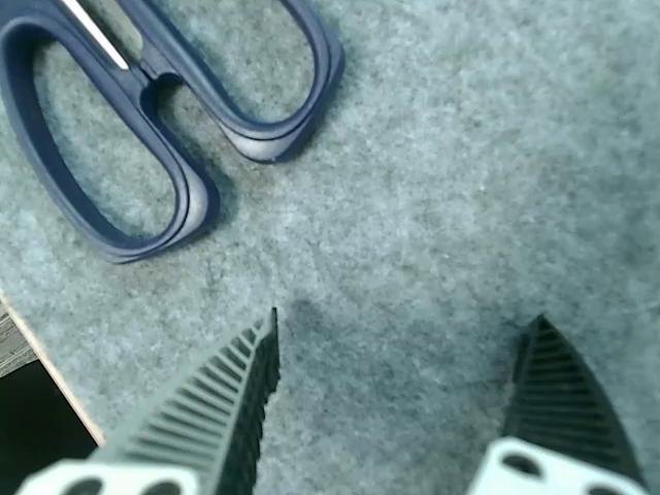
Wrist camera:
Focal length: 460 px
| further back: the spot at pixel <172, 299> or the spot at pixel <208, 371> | the spot at pixel <172, 299> |
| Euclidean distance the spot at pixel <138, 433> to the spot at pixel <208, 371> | 1.8 cm |
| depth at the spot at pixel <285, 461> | 12.7 cm |
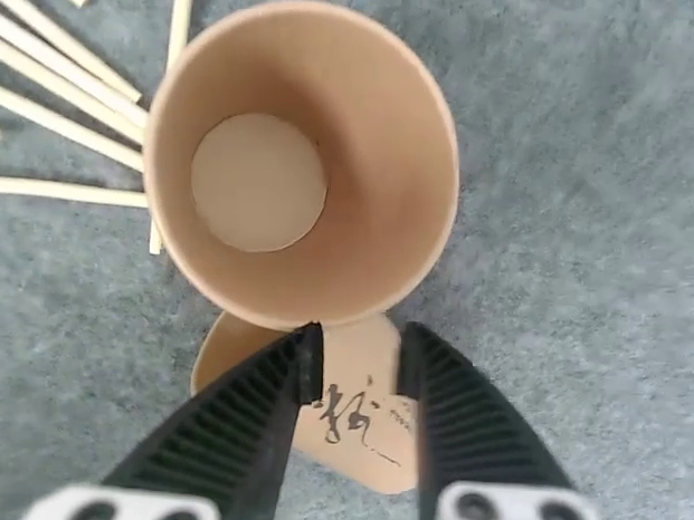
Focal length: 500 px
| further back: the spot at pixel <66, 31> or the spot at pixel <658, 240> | the spot at pixel <658, 240> |
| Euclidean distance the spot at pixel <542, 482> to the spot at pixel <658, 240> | 20.1 cm |
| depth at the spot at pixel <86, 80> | 18.0 cm |
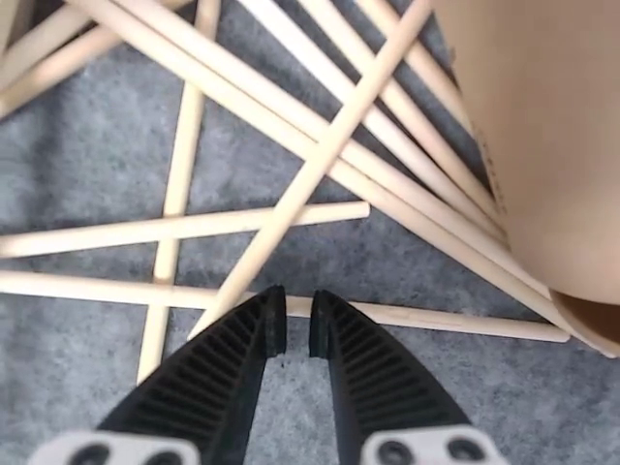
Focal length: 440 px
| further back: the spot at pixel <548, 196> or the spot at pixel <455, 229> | the spot at pixel <455, 229> |
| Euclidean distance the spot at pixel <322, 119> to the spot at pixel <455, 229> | 4.9 cm |
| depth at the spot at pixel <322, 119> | 11.4 cm |
